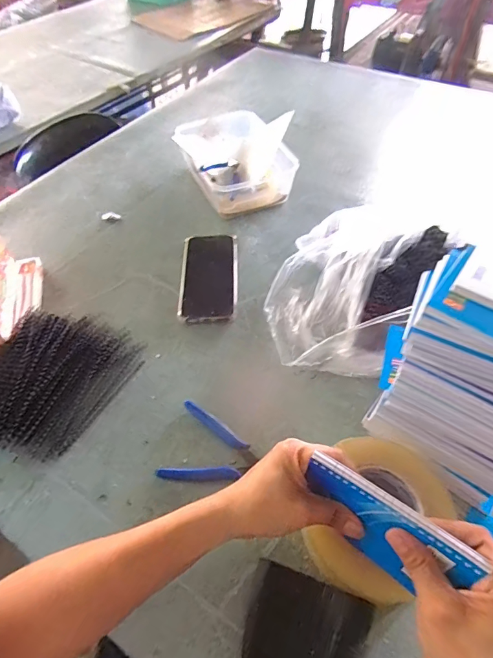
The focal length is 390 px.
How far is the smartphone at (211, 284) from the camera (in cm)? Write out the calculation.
Opposite edges: (212, 235), (205, 322)
True span across the view: about 13.1 cm
Span in pixels = sqrt((212 - 205)^2 + (322 - 235)^2) = 87 px
Distance = focal length * true span / span in pixels = 390 * 13.1 / 87 = 58.7 cm
